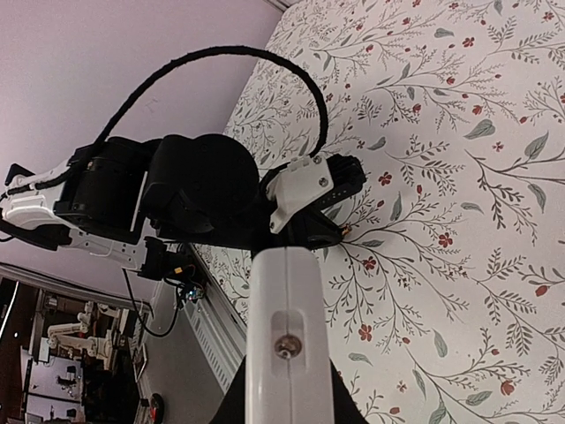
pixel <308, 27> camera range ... 23.5 inches
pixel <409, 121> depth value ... 12.6 inches
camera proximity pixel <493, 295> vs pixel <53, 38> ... Pixel <493, 295>
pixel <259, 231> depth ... 10.8 inches
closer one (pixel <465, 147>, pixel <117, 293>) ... Pixel <465, 147>
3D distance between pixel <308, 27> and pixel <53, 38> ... 25.1 inches
